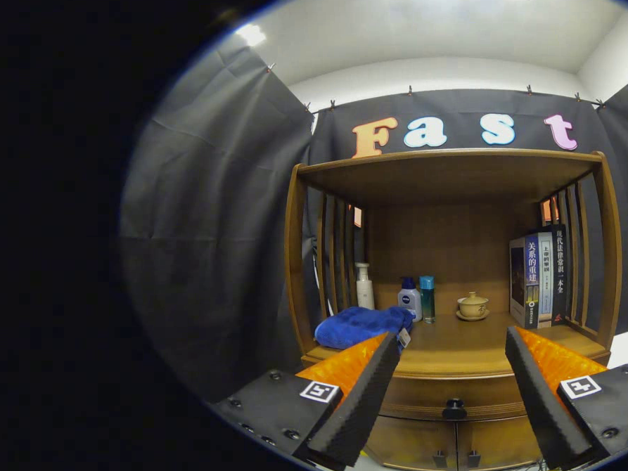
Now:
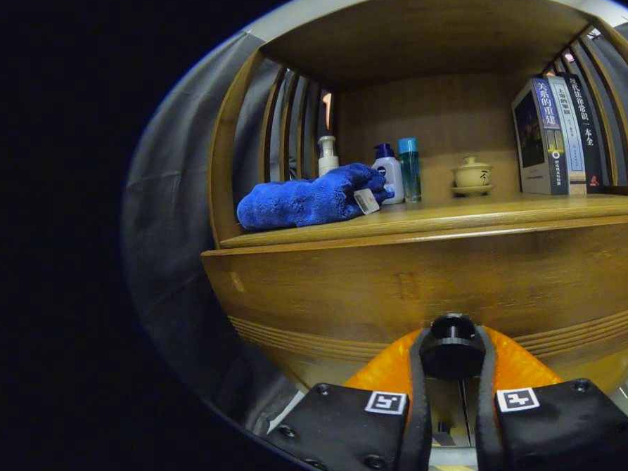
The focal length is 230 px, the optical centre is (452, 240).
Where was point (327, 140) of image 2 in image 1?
[363, 267]
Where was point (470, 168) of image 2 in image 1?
[472, 304]
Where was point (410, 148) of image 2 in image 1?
[428, 286]
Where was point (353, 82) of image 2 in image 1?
[380, 204]
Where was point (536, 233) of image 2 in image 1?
[496, 381]
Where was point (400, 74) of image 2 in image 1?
[421, 204]
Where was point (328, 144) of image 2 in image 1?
[364, 270]
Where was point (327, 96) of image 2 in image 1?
[358, 215]
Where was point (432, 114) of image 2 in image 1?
[446, 247]
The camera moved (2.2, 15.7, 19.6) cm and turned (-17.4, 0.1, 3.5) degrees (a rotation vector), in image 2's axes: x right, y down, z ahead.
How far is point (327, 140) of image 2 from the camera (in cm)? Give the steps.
Match in image 1: (363, 267)
Lens distortion: too large to triangulate
Depth ≈ 38.5 cm
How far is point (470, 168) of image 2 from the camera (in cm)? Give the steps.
Match in image 1: (472, 304)
Lens distortion: too large to triangulate
Depth ≈ 41.0 cm
